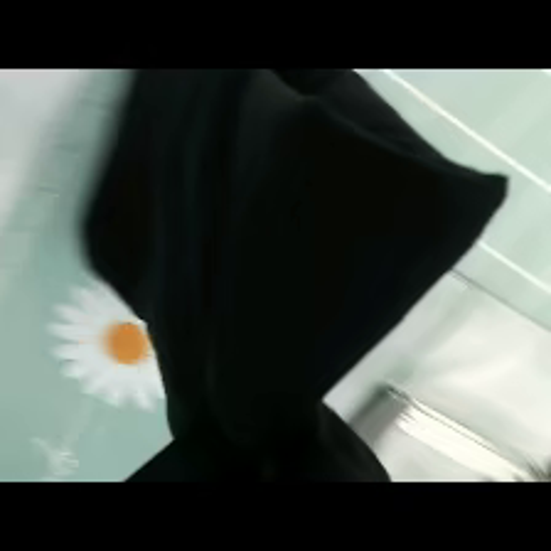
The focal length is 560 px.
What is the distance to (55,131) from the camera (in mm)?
415

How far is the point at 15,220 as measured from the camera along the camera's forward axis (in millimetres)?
450

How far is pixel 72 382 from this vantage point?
1.631ft

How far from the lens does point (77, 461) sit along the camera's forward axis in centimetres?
52.9

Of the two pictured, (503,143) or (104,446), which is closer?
(503,143)

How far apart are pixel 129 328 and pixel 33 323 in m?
0.085

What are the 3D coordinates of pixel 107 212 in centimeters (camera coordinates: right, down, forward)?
(-10.1, -7.1, 43.0)

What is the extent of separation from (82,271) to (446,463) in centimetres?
34.0

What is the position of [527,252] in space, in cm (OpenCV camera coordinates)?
(20.1, -3.8, 39.5)

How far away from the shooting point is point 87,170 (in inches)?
16.57

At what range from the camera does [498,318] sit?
417 mm

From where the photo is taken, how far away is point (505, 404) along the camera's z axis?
0.443 meters

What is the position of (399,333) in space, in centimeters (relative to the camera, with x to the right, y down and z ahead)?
(12.3, 2.1, 43.3)

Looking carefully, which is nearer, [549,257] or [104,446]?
[549,257]

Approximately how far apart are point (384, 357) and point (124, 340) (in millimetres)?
213

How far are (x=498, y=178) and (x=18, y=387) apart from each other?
424 mm

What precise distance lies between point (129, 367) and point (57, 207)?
144mm

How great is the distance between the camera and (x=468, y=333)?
1.393 ft

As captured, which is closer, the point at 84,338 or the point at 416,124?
the point at 416,124

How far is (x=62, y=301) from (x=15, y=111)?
0.150 meters

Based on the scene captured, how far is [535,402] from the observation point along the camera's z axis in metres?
0.438
